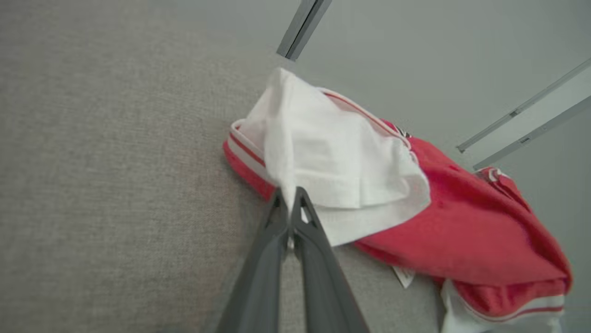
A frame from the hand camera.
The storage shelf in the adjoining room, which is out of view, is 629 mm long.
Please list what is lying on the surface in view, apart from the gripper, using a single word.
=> Garment
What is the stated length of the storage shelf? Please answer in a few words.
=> 629 mm
How far away from the viewer does the surface at (176, 144) sit? No need to be exact. Spell it out.
=> fourteen centimetres
26 centimetres: is the white cloth near (323, 166) farther than that from the camera?
=> no
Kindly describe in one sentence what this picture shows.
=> The picture shows a two-jawed gripper at a crumpled red and white garment on a grey surface, with pale panels and grey strips in the background.
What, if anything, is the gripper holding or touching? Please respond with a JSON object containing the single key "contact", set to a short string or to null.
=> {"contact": "white fabric"}
